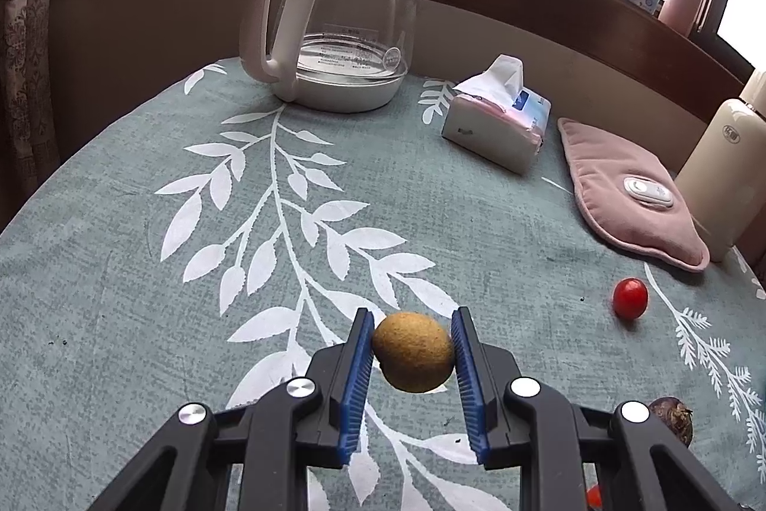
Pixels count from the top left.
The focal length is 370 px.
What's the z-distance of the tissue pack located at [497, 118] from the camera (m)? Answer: It's about 0.320 m away.
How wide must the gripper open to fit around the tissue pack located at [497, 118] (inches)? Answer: The tissue pack located at [497, 118]: about 3.8 in.
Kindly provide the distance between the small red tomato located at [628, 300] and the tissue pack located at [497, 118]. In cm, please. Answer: It comes to 19.5 cm.
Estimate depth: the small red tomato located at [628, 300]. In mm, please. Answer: Maybe 222 mm.
